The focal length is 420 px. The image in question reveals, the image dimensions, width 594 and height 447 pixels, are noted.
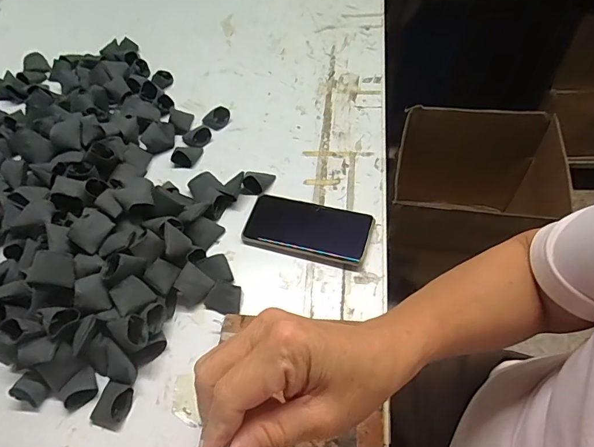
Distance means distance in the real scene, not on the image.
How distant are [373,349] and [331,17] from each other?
2.431 ft

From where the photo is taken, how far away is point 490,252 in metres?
0.345

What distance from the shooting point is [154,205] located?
1.735 ft

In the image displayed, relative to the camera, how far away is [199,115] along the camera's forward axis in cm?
69.8

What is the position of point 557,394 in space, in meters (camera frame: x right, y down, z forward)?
(0.182, 0.120, 0.286)

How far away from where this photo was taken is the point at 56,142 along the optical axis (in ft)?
1.919

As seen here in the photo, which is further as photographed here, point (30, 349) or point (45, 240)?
point (45, 240)

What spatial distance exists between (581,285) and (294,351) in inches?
8.81

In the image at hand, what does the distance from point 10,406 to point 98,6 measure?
2.783 ft

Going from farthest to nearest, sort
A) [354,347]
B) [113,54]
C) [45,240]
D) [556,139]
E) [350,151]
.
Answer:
[556,139], [113,54], [350,151], [45,240], [354,347]

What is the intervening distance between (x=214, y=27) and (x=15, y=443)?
729 mm

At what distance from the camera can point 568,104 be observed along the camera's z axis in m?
1.077

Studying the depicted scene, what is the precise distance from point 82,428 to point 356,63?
65.2 centimetres

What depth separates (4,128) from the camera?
2.197 ft

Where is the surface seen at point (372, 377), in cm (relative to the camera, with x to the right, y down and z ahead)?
(3.9, 7.9, 21.1)

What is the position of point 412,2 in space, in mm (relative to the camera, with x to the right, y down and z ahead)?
(255, -486, 923)

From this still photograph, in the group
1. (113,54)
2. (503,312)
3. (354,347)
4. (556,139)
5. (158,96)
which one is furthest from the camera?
(556,139)

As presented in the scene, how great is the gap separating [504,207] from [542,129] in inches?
13.40

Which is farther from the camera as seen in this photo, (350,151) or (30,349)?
(350,151)

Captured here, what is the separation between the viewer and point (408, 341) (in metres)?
0.240

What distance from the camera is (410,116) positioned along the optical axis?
107.2 cm

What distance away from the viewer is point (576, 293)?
292 millimetres

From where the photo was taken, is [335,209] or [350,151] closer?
[335,209]
